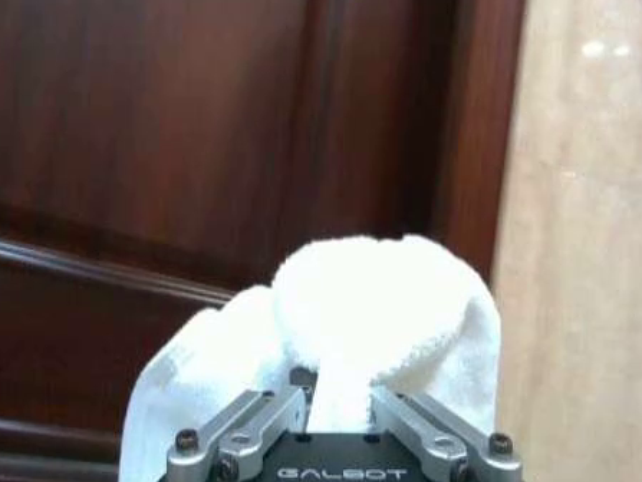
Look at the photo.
Prompt: please estimate depth for the spot at 586,436
[A] 1038 mm
[B] 612 mm
Response: B

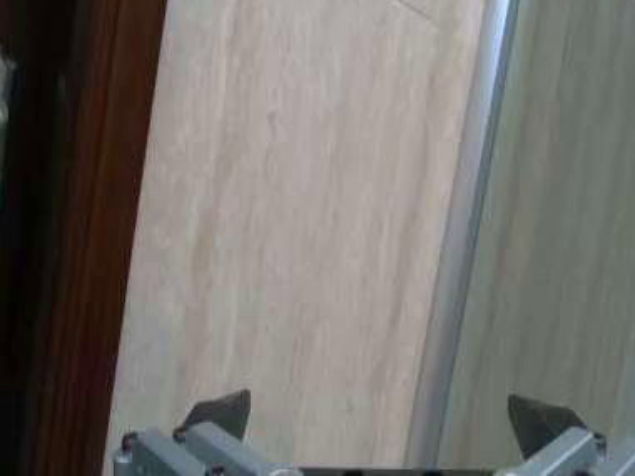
Prompt: please estimate depth for the spot at 325,22
[A] 676 mm
[B] 1428 mm
[C] 320 mm
[D] 151 mm
Response: A

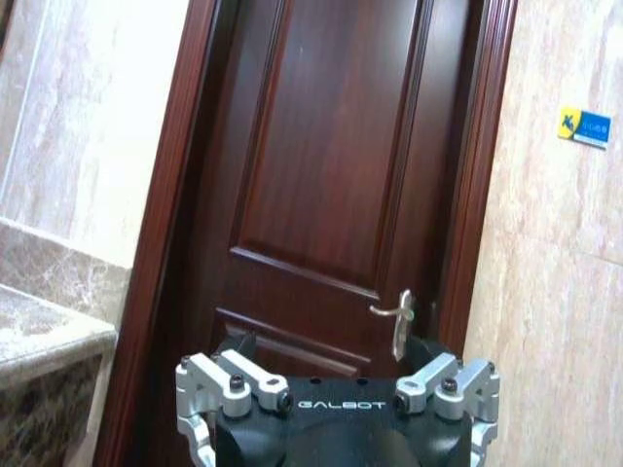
Prompt: please estimate depth for the spot at 173,171
[A] 167 mm
[B] 472 mm
[C] 795 mm
[D] 280 mm
Response: C

